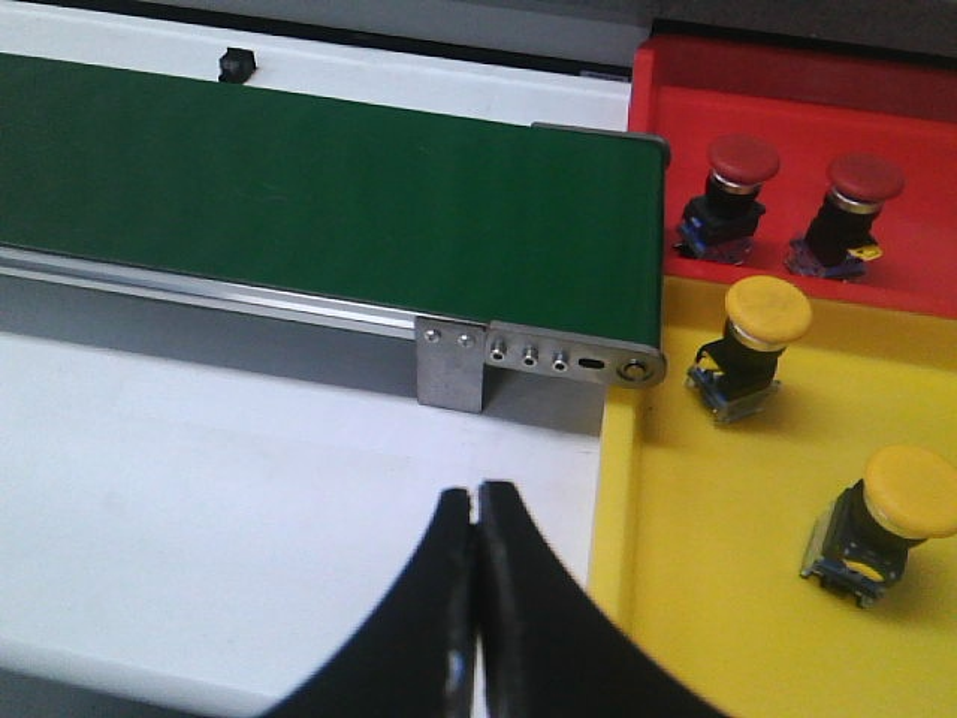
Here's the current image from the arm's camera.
[INFO] viewer distance to the yellow tray located at 709,507: 14 in.
[INFO] the red-capped button located at 742,157 distance from viewpoint: 16 in.
